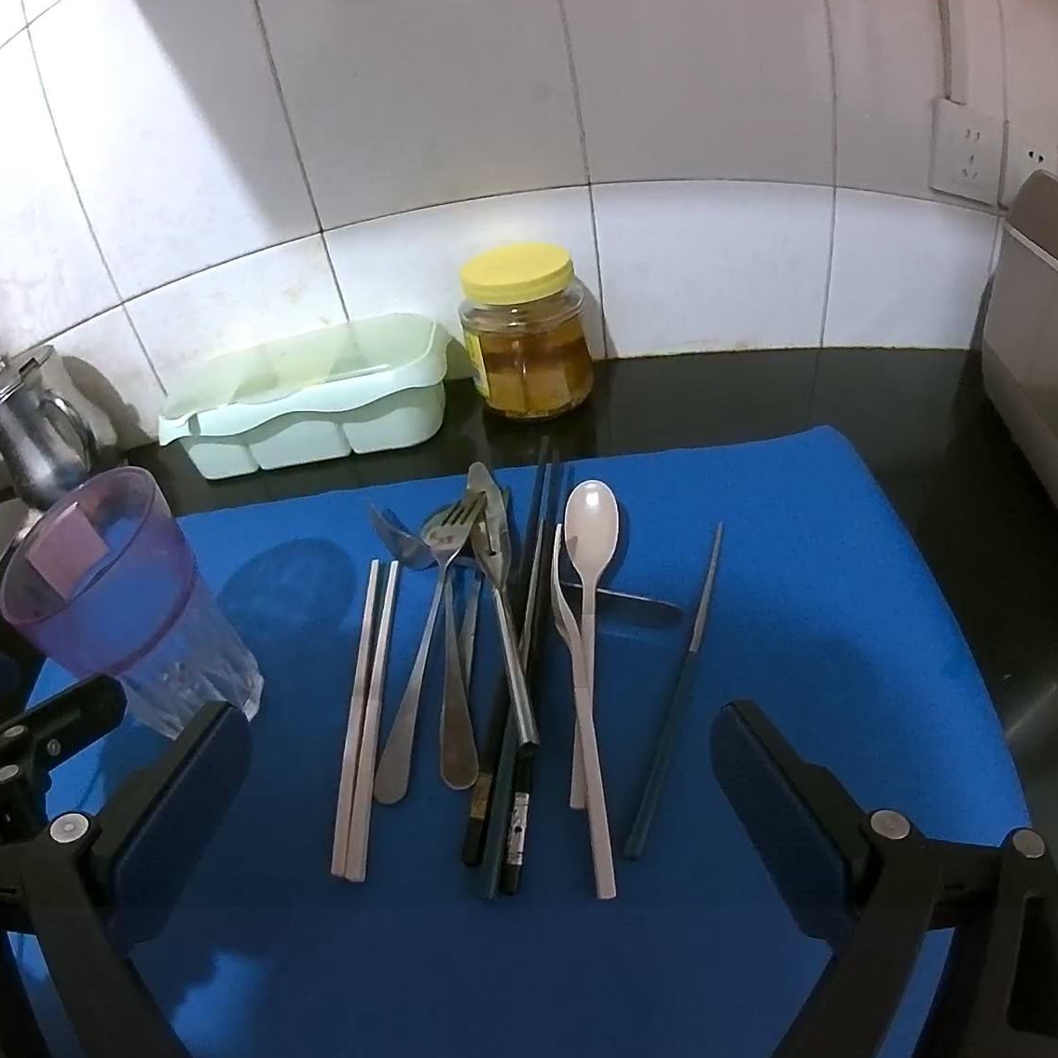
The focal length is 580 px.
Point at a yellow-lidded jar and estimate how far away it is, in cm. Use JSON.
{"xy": [526, 300], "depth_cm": 33.5}
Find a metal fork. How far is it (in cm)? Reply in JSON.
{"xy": [391, 779], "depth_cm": 23.3}
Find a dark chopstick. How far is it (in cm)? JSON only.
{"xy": [474, 843], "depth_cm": 20.5}
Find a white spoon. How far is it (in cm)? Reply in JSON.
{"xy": [593, 523], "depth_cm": 28.5}
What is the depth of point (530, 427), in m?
0.399
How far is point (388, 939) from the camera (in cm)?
18.6
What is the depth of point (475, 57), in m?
0.281
